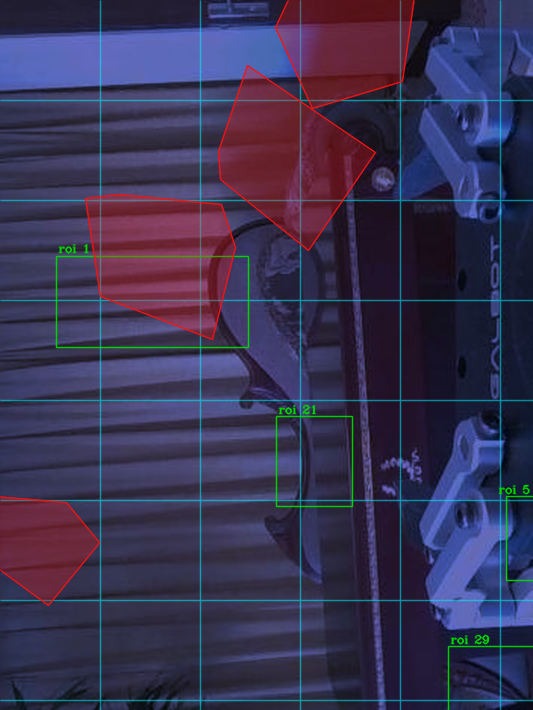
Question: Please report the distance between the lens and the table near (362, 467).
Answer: ~3.5 feet

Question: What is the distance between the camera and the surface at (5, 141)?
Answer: ~10.6 feet

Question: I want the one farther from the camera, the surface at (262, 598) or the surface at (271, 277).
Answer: The surface at (262, 598)

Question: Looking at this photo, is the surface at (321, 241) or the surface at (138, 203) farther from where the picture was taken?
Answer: The surface at (138, 203)

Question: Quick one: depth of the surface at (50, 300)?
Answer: ~10.5 feet

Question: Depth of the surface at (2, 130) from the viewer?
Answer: ~10.6 feet

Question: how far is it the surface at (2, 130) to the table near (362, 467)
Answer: ~10.0 feet

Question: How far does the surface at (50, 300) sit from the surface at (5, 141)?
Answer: ~2.9 feet

